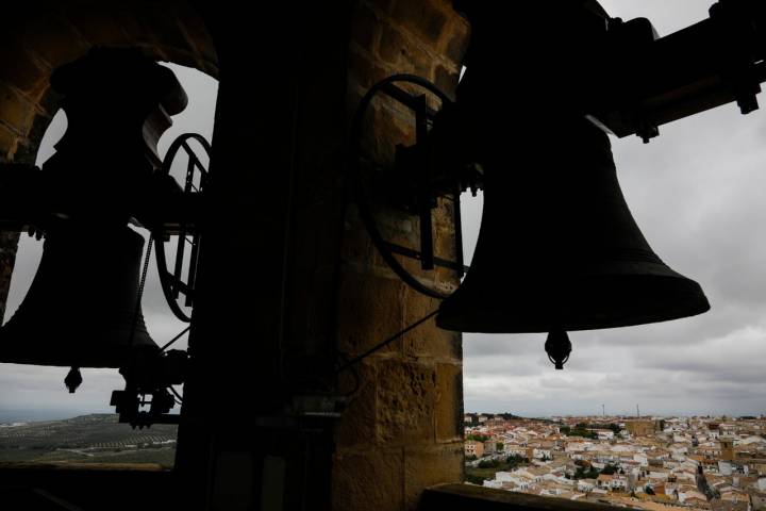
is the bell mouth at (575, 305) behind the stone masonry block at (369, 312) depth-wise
no
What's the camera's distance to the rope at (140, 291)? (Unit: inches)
140.8 inches
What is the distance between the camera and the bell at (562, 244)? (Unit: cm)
206.0 centimetres
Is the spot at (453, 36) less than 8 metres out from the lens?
yes
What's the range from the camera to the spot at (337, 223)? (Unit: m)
2.751 metres
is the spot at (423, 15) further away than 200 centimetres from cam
yes
